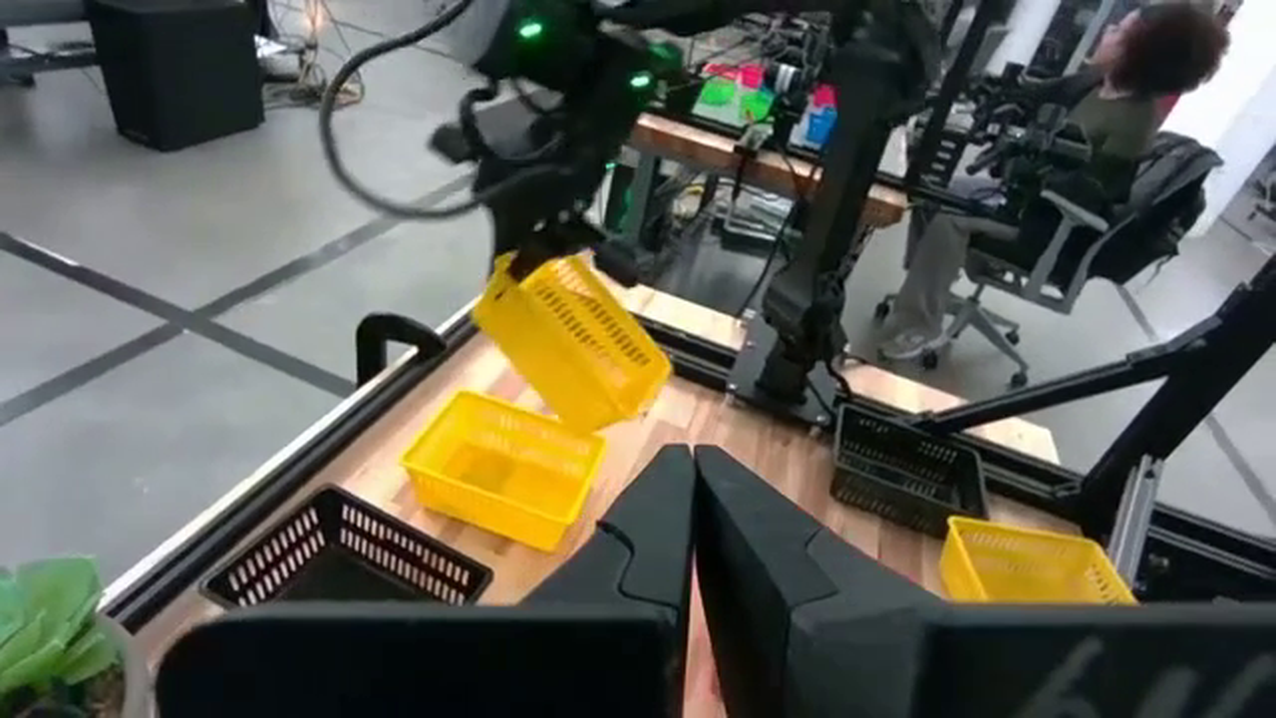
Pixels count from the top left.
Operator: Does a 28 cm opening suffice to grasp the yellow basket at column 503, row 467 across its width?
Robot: yes
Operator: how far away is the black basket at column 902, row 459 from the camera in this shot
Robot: 73.4 cm
